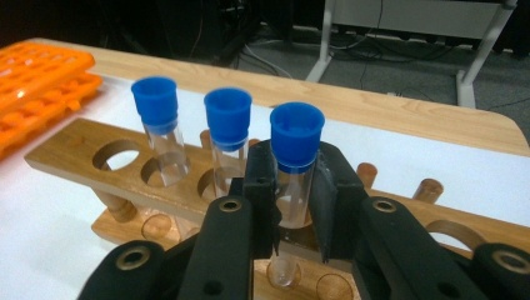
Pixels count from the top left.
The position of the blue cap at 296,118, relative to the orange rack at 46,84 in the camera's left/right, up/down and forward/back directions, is 9 inches to the right, 2 inches down and 8 inches back.
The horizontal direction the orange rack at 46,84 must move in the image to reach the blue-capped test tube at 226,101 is right.
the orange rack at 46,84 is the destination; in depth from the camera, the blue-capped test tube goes farther
